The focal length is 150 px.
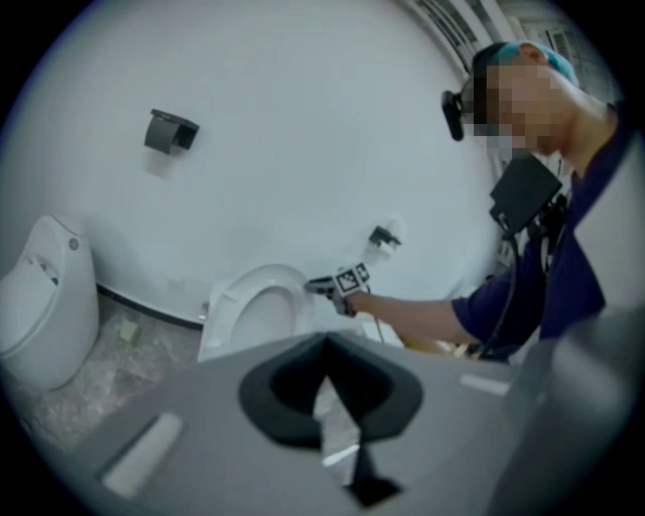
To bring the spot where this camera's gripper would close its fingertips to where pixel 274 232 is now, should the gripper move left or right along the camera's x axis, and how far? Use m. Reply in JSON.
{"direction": "left", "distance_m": 0.227}

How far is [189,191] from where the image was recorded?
465mm

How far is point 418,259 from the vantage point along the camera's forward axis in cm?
111.3

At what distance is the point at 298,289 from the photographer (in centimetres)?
50.1

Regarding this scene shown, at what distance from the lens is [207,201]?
20.05 inches

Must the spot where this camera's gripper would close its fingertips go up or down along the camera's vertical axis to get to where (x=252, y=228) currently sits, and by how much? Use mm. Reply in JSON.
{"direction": "up", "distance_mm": 186}

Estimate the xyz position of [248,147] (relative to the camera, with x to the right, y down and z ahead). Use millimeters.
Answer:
(-283, -422, 469)

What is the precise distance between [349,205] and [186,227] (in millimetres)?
753

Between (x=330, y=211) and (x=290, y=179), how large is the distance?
0.23 metres

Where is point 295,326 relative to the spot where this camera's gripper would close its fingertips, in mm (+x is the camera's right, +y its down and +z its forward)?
(-110, 202, 430)

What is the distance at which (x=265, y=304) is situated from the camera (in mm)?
467

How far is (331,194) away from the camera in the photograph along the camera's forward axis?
0.66 meters

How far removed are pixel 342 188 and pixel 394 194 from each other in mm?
324

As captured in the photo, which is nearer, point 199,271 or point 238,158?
point 238,158

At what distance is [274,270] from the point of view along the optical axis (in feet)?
1.46

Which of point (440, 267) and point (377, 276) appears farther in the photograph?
point (440, 267)

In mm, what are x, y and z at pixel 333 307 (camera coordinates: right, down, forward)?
(73, 352, 1048)

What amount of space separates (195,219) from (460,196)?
175.6 cm

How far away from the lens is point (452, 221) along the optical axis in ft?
3.44

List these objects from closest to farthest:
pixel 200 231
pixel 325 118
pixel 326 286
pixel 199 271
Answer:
pixel 326 286
pixel 325 118
pixel 200 231
pixel 199 271

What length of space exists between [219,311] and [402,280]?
124.8 cm

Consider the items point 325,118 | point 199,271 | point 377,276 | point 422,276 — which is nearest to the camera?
point 325,118

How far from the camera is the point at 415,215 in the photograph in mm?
883

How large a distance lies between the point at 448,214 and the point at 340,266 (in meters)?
1.01

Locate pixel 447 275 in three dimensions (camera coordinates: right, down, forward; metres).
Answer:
(1.466, 0.202, 1.484)

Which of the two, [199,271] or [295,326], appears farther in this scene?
[199,271]

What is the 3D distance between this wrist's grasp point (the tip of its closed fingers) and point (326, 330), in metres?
1.18
